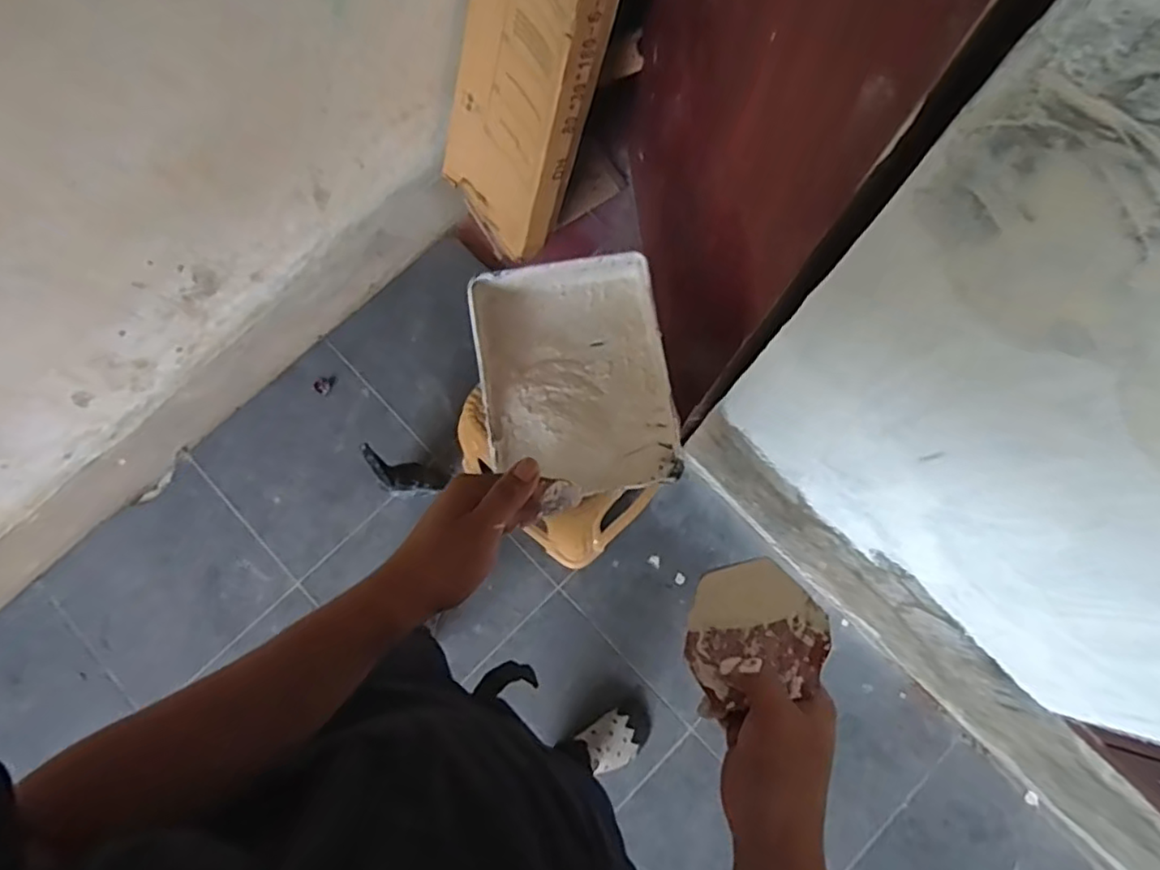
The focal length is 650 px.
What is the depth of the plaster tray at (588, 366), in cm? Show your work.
Edges: (554, 261), (592, 496)
Actual size ≈ 36.0 cm
Size in the image = sqrt((592 - 554)^2 + (496 - 261)^2) = 238 px
Distance from the camera = focal length * actual size / size in the image = 650 * 36.0 / 238 = 98.3 cm
